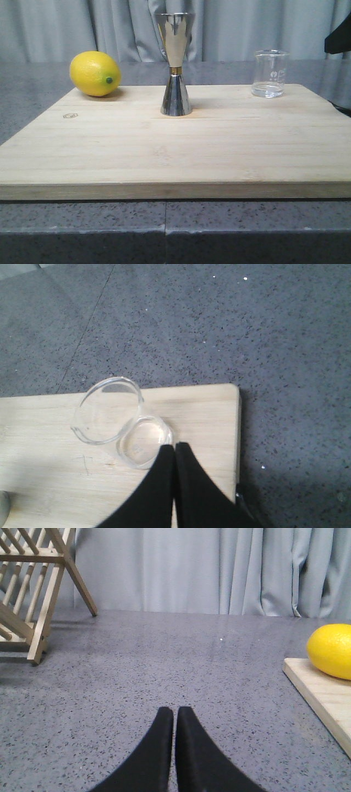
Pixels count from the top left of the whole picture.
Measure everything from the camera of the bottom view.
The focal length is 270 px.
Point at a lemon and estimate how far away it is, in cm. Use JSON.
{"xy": [330, 650], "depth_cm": 31.3}
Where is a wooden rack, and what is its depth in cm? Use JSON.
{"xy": [50, 593], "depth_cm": 42.2}
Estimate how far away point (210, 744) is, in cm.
8.4
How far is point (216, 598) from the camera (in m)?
0.698
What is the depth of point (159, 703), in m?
0.303
